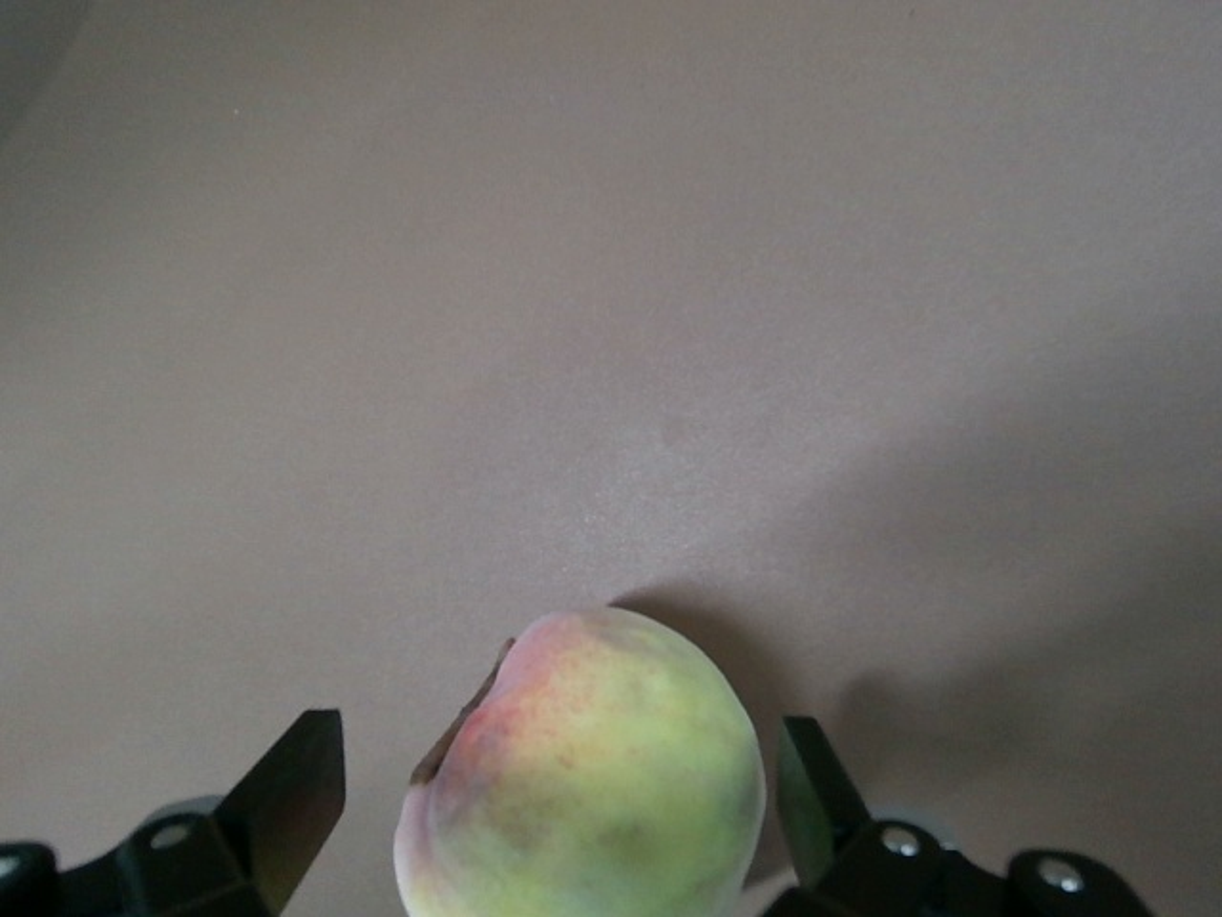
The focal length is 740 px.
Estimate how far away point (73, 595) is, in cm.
28.1
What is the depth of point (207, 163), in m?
0.263
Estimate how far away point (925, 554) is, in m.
0.174
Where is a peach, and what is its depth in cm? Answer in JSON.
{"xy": [592, 788], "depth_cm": 13.4}
